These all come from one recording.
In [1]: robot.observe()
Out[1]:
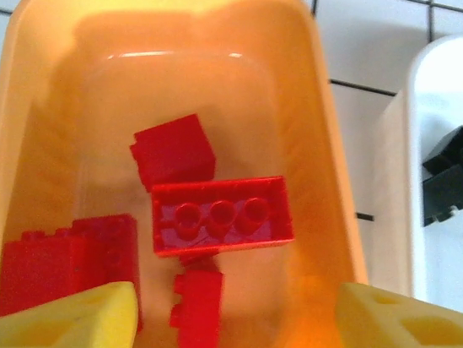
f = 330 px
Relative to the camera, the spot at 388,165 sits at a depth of 20 centimetres.
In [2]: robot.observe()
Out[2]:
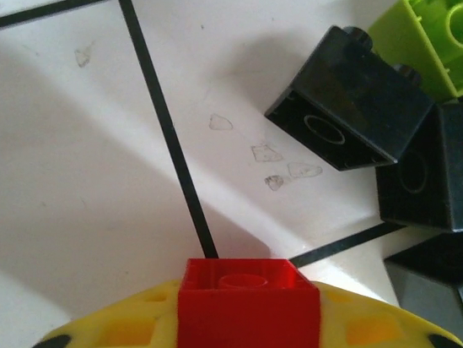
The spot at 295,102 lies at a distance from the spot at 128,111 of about 5 centimetres.
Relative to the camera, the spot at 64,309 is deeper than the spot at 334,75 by 2 centimetres.
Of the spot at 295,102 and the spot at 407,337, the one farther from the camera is the spot at 295,102.
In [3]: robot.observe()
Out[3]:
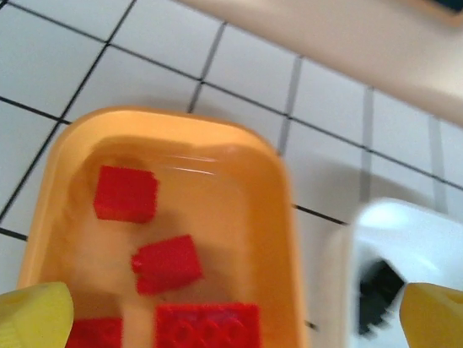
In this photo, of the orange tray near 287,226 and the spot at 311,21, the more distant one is the spot at 311,21.
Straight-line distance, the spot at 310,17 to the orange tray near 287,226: 26 centimetres.
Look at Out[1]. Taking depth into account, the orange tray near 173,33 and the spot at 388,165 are 16 centimetres apart.
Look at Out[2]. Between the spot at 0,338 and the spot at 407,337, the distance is 11 centimetres.
